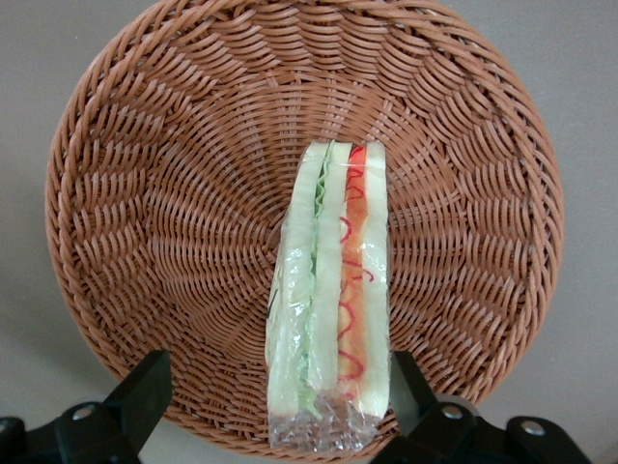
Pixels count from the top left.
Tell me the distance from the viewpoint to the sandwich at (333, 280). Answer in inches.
Roughly 6 in.
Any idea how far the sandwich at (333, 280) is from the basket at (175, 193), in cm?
Roughly 14 cm.
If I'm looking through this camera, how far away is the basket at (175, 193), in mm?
Roughly 251 mm.
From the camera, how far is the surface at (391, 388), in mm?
Roughly 146 mm.
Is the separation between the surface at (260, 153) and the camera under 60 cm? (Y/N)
Y.
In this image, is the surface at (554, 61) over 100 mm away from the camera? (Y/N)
Y.
